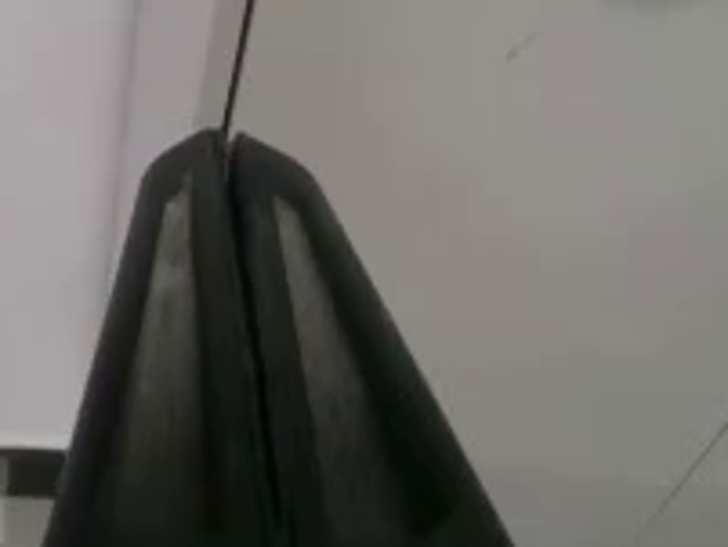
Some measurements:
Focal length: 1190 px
Work out how far the spot at pixel (632, 306) is from the camera's viewpoint. [metres] Round it. Use a full sentence. -> Looking through the camera, the spot at pixel (632, 306) is about 0.40 meters away.
Camera distance of the spot at pixel (686, 429) in metres? Round it. Use a full sentence. -> In this image, the depth of the spot at pixel (686, 429) is roughly 0.47 meters.
Given the spot at pixel (88, 320) and the spot at pixel (114, 1), return the one closer to the camera. Use a full sentence. -> Between the spot at pixel (88, 320) and the spot at pixel (114, 1), the lens is nearest to the spot at pixel (114, 1).
What's the depth to the spot at pixel (226, 1) in metres? Round it. Use a full sentence. -> Seen from the camera, the spot at pixel (226, 1) lies at a depth of 0.28 meters.
how far away is the spot at pixel (686, 429) from the spot at pixel (88, 320)
[metres] Round it. Use a full sentence. -> The segment joining the spot at pixel (88, 320) and the spot at pixel (686, 429) has a length of 0.37 meters.
Of the two, the spot at pixel (516, 483) and the spot at pixel (574, 273), which one is farther back? Use a full sentence. -> Of the spot at pixel (516, 483) and the spot at pixel (574, 273), the more distant from the viewpoint is the spot at pixel (516, 483).
